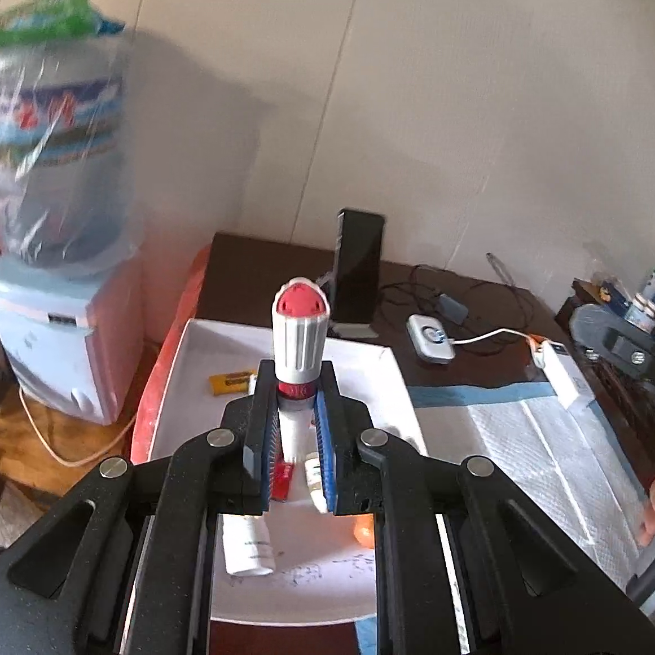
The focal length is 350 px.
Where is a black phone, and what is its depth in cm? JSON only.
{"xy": [357, 271], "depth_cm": 48.7}
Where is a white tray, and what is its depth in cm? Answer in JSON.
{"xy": [196, 373], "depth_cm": 37.0}
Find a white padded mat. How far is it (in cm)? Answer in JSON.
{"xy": [540, 457], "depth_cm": 35.3}
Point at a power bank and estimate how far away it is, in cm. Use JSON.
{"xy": [558, 373], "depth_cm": 48.1}
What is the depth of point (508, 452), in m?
0.358
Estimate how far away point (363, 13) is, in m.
0.476
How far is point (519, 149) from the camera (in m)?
0.626
